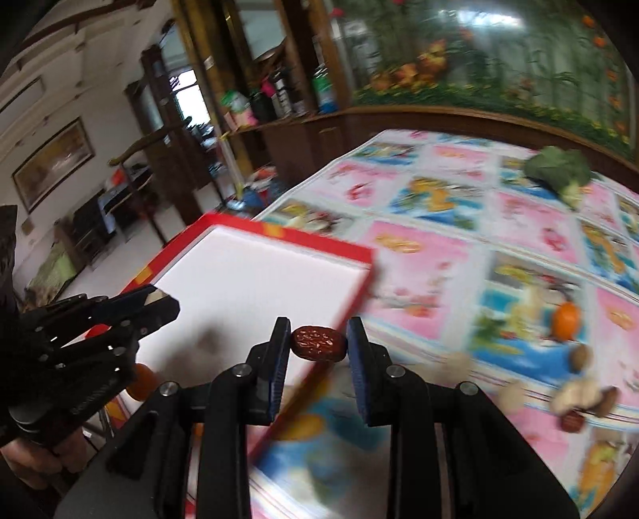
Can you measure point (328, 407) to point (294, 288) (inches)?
4.5 in.
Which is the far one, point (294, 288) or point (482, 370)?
Point (294, 288).
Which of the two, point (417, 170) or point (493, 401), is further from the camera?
Point (417, 170).
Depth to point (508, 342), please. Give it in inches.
5.5 in.
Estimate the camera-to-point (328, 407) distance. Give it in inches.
5.8 in.
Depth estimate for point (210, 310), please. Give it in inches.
9.0 in.
